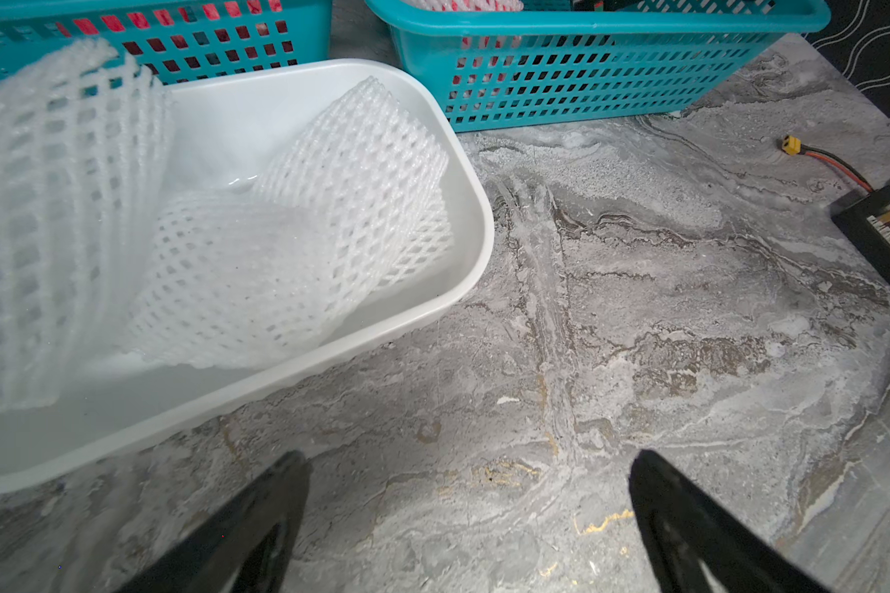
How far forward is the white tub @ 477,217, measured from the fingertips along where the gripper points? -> 115 millimetres
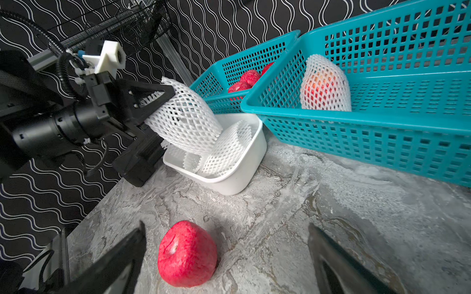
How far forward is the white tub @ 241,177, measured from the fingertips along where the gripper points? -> 161 millimetres
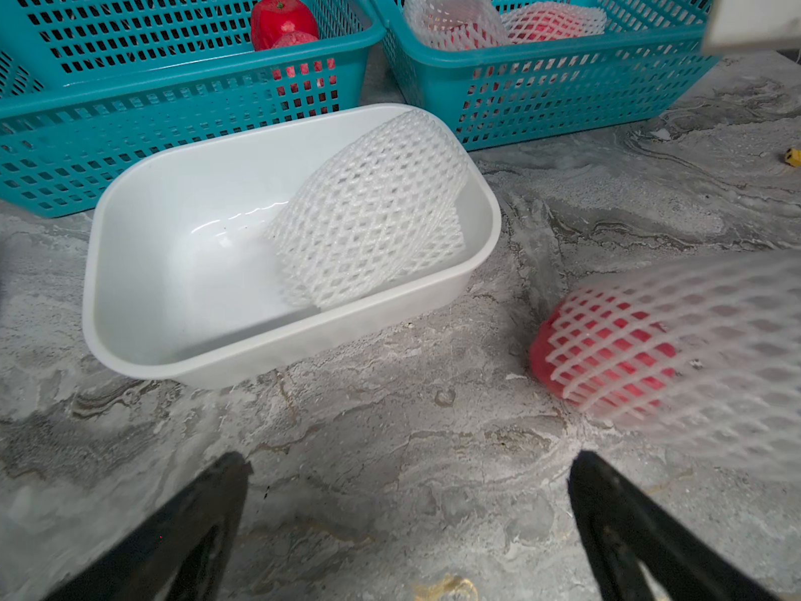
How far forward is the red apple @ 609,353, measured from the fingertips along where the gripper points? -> 70 millimetres
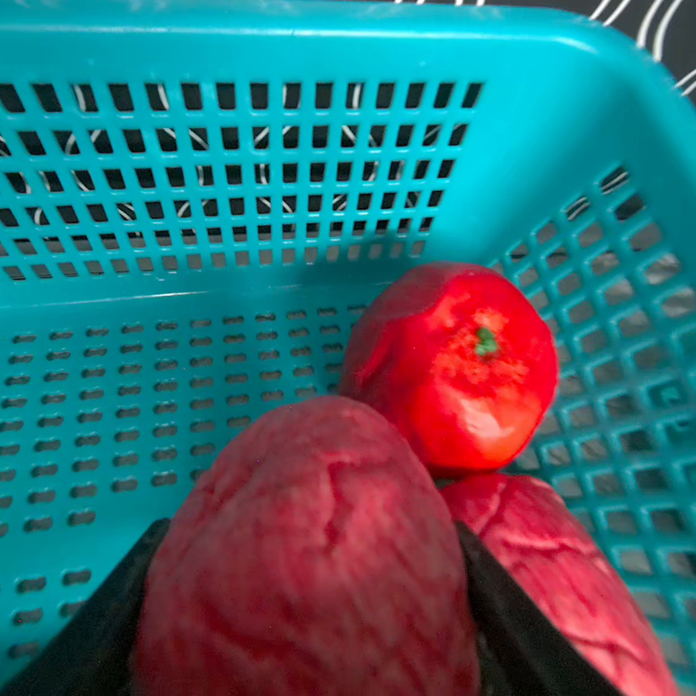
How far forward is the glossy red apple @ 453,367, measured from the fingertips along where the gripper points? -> 36 millimetres
